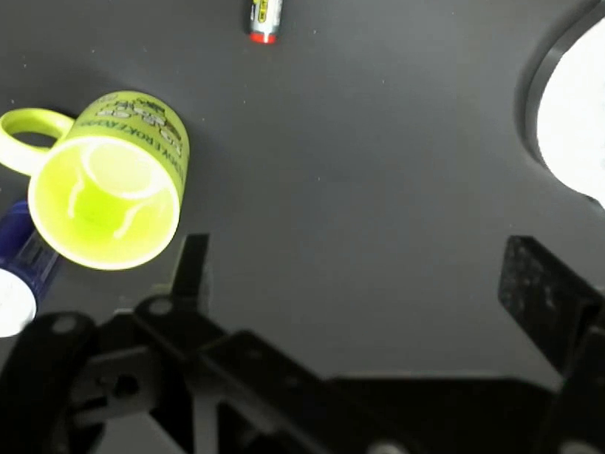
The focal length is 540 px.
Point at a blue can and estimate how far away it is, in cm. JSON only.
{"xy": [1, 282], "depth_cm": 32.4}
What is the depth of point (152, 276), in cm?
45.3
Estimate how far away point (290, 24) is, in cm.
36.9
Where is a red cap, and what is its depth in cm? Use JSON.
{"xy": [264, 38], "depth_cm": 35.2}
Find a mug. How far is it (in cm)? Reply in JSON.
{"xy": [109, 174], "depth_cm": 36.5}
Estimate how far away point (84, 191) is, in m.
0.357
